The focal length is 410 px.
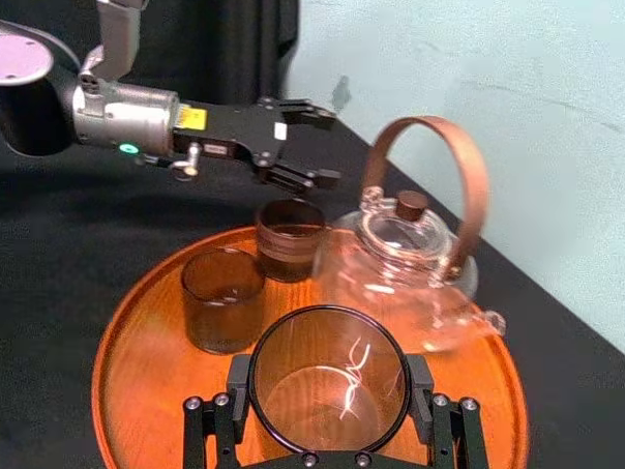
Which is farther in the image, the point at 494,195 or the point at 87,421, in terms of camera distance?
the point at 494,195

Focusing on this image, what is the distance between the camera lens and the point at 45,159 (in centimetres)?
56.0

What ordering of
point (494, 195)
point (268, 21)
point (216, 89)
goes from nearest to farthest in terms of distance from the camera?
point (494, 195)
point (268, 21)
point (216, 89)

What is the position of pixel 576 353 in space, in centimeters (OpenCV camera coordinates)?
(24.6, 11.1, 37.3)

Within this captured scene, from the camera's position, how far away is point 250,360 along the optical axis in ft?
0.559

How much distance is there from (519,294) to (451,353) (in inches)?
5.34

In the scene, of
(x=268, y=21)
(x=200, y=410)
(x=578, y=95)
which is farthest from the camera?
(x=268, y=21)

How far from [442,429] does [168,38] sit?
981 mm

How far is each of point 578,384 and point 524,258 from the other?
17.0 centimetres

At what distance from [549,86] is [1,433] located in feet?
1.828

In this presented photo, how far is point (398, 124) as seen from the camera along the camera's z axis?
1.051 feet

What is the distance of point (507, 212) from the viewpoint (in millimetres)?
492

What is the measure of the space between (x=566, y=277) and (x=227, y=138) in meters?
0.379

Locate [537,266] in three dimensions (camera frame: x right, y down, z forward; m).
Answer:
(0.259, 0.037, 0.464)

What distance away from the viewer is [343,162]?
2.183ft

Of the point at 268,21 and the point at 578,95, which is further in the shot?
the point at 268,21

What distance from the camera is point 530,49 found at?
43.9 centimetres

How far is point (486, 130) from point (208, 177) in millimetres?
370

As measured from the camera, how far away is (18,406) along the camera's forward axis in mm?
277

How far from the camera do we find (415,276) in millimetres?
315

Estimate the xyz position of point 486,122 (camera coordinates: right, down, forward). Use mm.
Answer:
(215, -138, 503)

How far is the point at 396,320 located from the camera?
0.320 m
